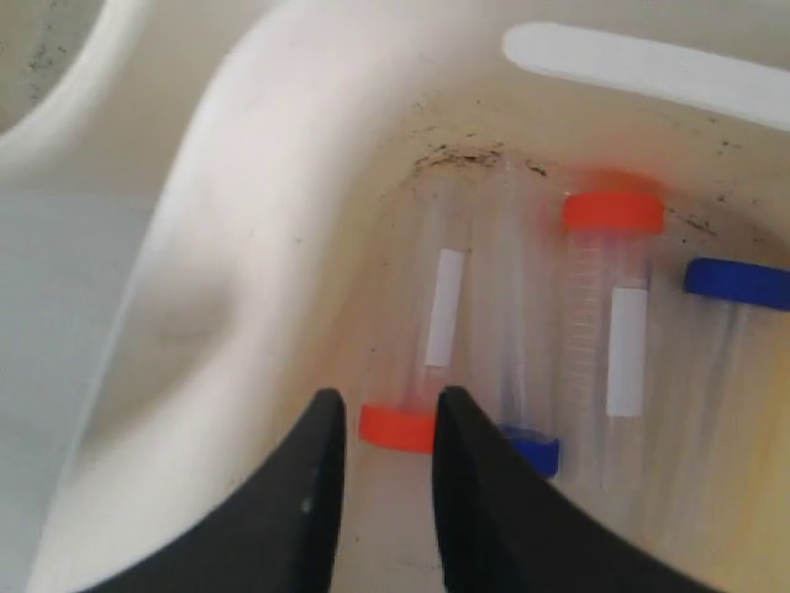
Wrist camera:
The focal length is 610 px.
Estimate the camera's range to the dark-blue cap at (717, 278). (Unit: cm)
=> around 20.8 cm
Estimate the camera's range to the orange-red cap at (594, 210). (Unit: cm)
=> around 22.5 cm
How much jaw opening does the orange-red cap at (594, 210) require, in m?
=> around 0.013 m
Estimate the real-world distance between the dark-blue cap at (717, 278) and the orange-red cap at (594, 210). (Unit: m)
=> around 0.047 m
